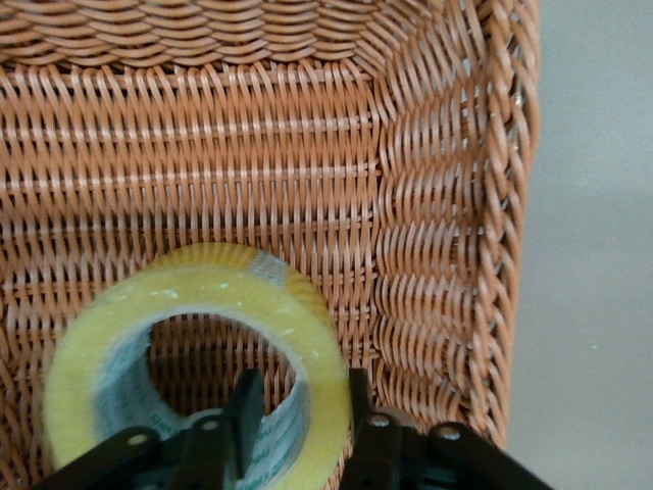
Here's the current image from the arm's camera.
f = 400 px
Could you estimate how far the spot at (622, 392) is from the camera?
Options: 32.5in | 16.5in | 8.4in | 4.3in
8.4in
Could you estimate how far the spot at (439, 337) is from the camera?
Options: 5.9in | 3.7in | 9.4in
5.9in
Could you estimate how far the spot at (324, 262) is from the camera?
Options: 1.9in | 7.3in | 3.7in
7.3in
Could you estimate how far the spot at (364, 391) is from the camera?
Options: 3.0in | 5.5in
5.5in
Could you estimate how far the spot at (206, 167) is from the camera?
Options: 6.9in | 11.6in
6.9in
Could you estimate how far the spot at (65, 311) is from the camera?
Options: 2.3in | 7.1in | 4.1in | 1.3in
7.1in
